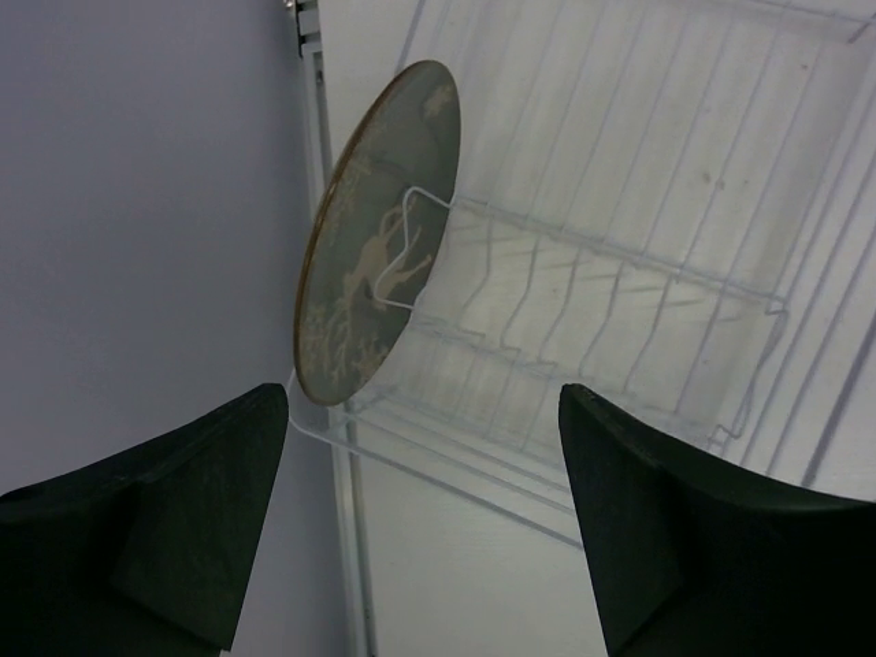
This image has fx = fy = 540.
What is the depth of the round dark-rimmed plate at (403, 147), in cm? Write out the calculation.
True span ≈ 19.2 cm
Edge pixels: (327, 405), (427, 61)
Span in pixels = √((427 − 327)² + (405 − 61)²) = 358 px
Distance = focal length × true span / span in pixels = 540 × 19.2 / 358 = 29.0 cm
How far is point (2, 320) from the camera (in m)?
0.237
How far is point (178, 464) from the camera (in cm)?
9.1
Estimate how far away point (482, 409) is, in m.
0.439
